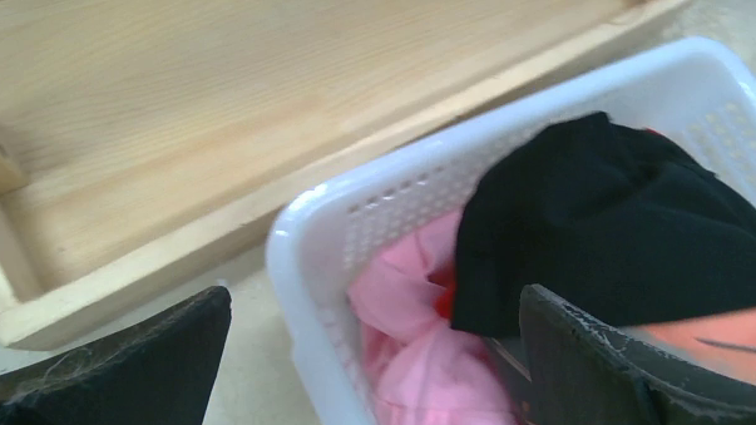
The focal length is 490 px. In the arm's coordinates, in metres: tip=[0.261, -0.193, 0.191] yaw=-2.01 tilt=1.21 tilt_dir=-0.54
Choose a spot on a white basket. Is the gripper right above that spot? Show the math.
White basket: at (688, 90)
Going straight down, the gripper lands at: (340, 328)
Offset right in the picture: about 0.247 m
Offset up in the picture: about 0.179 m
Picture right, in the arm's axes = (cos(yaw), sin(yaw)) = (cos(-2.01), sin(-2.01)) = (-0.425, -0.905)
Picture up, in the arm's axes = (-sin(yaw), cos(yaw)) = (0.905, -0.425)
Move = offset right * picture right + offset up * picture up = 0.247 * (-0.425, -0.905) + 0.179 * (0.905, -0.425) = (0.057, -0.300) m
New position = tip + move = (0.261, -0.193) + (0.057, -0.300) = (0.318, -0.493) m
Distance to move = sqrt(0.057^2 + (-0.300)^2) = 0.305 m
Lined up (within 0.02 m)? 0.305 >= 0.02, so no
